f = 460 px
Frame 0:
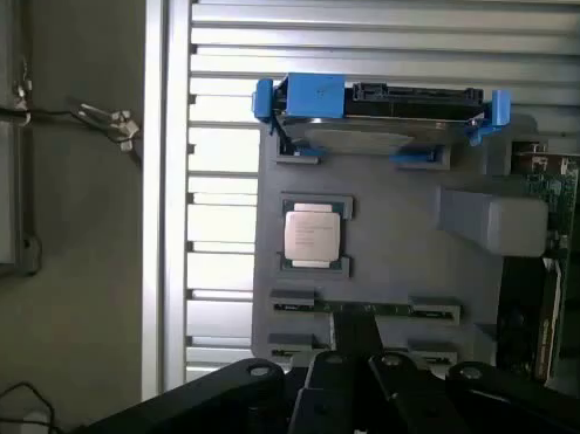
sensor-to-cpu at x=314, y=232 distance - 0.353 m
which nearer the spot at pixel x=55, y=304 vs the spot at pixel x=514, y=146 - the spot at pixel x=514, y=146
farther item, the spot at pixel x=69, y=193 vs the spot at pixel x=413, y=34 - the spot at pixel x=69, y=193
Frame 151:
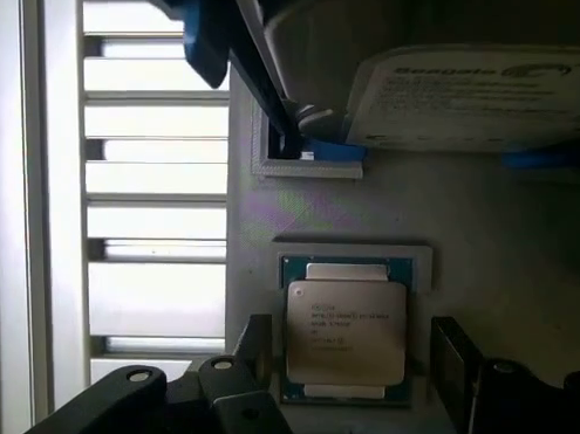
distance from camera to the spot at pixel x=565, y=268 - 0.168 m
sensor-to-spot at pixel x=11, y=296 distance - 0.190 m
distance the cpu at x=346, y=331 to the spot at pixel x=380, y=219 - 0.043 m
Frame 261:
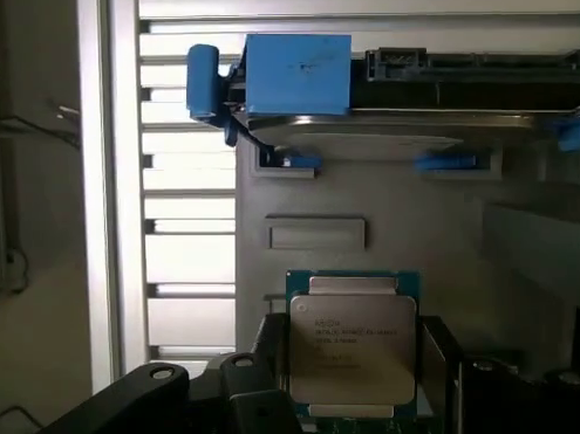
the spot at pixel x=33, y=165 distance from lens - 1.138 m
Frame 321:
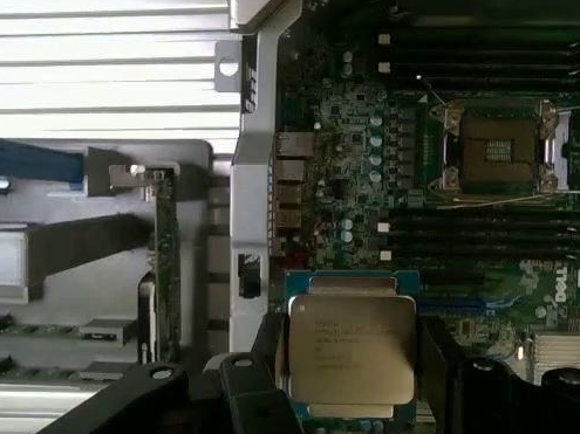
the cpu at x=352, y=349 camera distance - 0.144 m
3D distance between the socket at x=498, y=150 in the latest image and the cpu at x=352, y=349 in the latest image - 0.252 m
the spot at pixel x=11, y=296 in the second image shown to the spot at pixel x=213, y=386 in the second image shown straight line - 0.131 m
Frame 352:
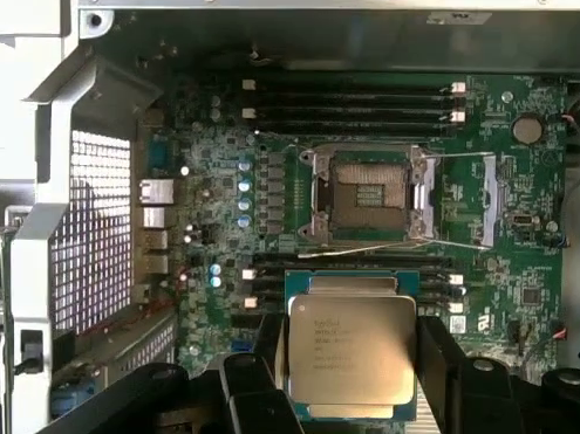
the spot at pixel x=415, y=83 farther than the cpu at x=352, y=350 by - 0.189 m
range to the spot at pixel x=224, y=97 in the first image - 0.372 m
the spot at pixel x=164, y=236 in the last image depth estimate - 0.339 m
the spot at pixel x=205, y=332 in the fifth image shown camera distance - 0.360 m
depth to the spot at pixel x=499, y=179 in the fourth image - 0.336 m
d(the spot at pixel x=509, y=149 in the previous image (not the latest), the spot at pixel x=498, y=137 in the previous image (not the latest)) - 0.012 m
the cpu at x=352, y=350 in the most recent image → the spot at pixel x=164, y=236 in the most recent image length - 0.228 m
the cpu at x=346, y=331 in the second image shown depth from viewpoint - 0.162 m
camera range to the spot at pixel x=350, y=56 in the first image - 0.359 m
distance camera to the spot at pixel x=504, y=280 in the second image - 0.170 m
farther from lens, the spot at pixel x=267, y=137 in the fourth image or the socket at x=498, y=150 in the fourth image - the socket at x=498, y=150 in the fourth image
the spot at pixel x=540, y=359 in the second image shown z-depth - 0.172 m
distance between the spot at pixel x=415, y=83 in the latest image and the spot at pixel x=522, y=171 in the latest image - 0.102 m
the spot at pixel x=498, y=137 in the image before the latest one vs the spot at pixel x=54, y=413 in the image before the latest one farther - the spot at pixel x=54, y=413 in the image before the latest one
